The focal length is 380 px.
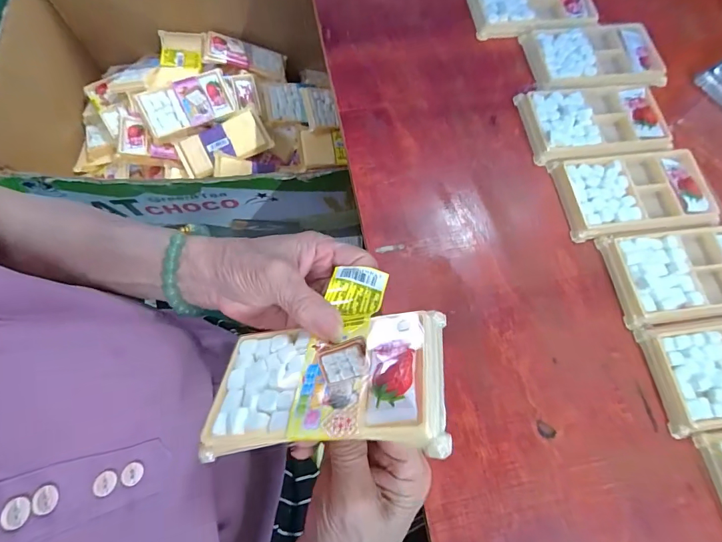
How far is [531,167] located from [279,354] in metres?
0.28

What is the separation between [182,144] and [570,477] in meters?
0.64

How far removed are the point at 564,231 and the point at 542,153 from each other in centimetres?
7.7

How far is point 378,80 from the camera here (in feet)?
1.25

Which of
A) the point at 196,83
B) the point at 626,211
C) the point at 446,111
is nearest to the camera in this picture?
the point at 626,211

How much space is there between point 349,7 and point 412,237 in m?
0.28

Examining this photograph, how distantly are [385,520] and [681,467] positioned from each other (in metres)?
0.23

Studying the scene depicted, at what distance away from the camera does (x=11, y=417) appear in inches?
7.07

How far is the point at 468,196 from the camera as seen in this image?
34.0 cm

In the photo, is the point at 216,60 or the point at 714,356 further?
the point at 216,60

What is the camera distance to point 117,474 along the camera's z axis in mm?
219

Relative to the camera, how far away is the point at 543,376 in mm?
293

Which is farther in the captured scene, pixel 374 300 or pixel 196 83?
pixel 196 83

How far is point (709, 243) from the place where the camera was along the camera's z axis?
331 mm

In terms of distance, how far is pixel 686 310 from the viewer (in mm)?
305

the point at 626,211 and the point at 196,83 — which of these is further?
the point at 196,83

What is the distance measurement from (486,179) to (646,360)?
0.20 metres

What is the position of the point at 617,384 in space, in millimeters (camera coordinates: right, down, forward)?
(197, 87, 294)

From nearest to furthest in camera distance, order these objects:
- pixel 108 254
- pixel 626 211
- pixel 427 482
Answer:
pixel 427 482
pixel 108 254
pixel 626 211

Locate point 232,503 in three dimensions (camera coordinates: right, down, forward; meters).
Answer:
(-0.096, 0.173, 0.285)

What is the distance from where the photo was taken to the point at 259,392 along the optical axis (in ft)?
0.71

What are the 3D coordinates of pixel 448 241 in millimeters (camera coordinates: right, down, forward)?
(74, -25, 325)

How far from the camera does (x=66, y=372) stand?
206 mm
